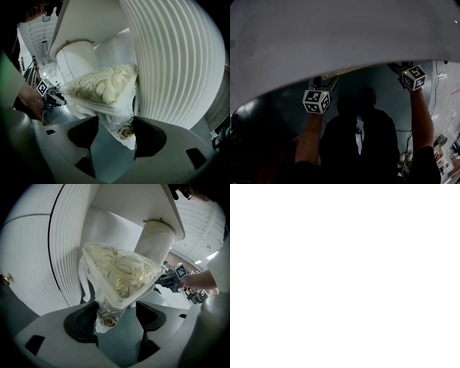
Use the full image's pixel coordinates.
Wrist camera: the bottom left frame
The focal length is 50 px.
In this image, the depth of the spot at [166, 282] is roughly 0.24 metres.
